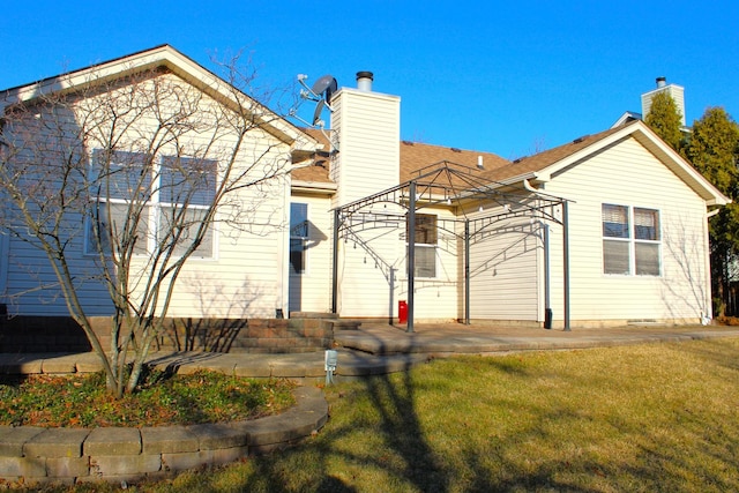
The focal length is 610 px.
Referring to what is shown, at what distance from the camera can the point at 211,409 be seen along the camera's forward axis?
5.09 meters

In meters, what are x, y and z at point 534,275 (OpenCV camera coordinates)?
(3.23, 0.57, 12.05)

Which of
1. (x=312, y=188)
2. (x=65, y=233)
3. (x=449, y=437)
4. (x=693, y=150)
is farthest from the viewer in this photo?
(x=693, y=150)

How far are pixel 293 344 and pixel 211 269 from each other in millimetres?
2020

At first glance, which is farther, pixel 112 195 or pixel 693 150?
pixel 693 150

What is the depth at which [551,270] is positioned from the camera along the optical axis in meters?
12.0

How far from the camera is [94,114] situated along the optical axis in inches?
241

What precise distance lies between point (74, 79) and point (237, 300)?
3.71 metres

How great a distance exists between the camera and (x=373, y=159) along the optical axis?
1271cm

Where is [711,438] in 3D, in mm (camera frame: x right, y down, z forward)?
(2824, 1581, 5055)

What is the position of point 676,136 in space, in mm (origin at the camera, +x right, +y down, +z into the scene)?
(8403, -3007, 16797)

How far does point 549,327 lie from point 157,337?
7.37m

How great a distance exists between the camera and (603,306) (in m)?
12.6

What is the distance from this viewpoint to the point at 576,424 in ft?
17.3

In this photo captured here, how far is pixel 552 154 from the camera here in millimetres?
13352

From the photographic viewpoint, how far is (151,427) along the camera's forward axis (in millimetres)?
4527

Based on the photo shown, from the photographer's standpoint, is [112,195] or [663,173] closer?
[112,195]

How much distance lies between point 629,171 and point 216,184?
9.47 m

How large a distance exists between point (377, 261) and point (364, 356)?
17.3 feet

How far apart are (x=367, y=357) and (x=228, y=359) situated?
165cm

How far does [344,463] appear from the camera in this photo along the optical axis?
4383 millimetres

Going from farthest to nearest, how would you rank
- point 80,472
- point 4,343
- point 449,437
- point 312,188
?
point 312,188
point 4,343
point 449,437
point 80,472

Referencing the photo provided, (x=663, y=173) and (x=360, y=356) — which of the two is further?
(x=663, y=173)
